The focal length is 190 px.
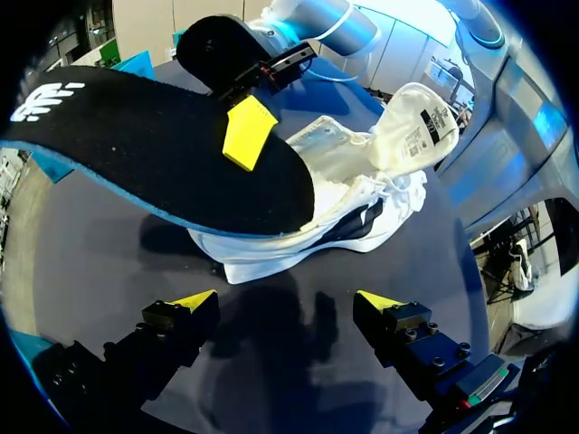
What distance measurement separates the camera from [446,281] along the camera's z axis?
20.7 centimetres

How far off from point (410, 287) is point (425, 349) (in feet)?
0.654

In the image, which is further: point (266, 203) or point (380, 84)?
point (380, 84)

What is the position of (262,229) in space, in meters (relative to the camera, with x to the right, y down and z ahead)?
(-0.013, 0.004, 0.098)

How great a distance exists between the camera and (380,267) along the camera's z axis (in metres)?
0.209

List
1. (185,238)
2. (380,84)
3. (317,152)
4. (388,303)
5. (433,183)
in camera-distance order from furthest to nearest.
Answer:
(380,84) → (433,183) → (185,238) → (317,152) → (388,303)

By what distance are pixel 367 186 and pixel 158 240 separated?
0.229m

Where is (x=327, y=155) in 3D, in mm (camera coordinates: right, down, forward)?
(36, -60, 164)

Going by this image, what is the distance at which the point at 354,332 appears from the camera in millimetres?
174

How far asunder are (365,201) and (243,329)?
0.538ft

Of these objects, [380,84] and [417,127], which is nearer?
[417,127]

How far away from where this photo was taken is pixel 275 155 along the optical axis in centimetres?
13.0

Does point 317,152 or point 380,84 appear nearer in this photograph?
point 317,152

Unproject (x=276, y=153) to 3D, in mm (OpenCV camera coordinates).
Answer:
(-8, -49, 131)

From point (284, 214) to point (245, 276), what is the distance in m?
0.093

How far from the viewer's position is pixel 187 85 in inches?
14.50

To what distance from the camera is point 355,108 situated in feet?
1.209

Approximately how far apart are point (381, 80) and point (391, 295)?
106.55 inches

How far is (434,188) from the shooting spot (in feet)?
0.939

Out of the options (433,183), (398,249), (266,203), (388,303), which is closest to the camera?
(388,303)

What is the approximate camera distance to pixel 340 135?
5.51 inches

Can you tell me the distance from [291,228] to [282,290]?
0.097m

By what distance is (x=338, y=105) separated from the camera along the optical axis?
1.191ft
